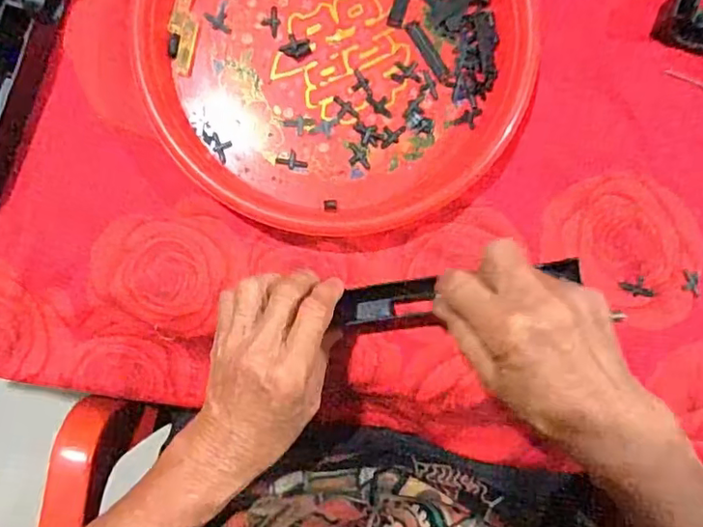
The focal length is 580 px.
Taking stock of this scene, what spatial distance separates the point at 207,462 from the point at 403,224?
0.20m

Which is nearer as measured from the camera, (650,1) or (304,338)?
(304,338)

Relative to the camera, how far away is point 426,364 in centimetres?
39.2

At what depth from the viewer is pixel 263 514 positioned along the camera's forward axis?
1.172 feet

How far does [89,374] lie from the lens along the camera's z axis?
39.3 cm

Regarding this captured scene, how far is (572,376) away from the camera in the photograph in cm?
29.2

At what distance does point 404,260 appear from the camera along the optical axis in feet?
1.31

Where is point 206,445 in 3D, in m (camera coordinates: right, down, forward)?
(-0.085, 0.107, 0.327)

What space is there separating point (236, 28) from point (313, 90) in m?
0.07

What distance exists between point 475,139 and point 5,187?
31.4 cm

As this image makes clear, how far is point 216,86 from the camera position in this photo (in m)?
0.39

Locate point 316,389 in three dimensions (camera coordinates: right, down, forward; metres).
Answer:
(-0.022, 0.077, 0.348)

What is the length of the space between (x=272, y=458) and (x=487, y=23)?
1.037 ft

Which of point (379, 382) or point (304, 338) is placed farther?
point (379, 382)

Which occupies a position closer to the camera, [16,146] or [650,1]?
[16,146]

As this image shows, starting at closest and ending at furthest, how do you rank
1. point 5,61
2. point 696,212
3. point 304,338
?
point 304,338, point 5,61, point 696,212

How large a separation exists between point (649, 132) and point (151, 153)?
0.34m

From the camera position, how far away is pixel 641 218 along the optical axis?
1.320 ft

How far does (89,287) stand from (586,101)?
36.0 cm

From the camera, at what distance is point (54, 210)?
382 millimetres

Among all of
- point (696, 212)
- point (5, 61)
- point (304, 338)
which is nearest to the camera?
point (304, 338)

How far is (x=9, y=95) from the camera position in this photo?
37.2 cm

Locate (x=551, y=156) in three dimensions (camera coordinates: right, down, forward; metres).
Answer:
(0.134, -0.071, 0.410)
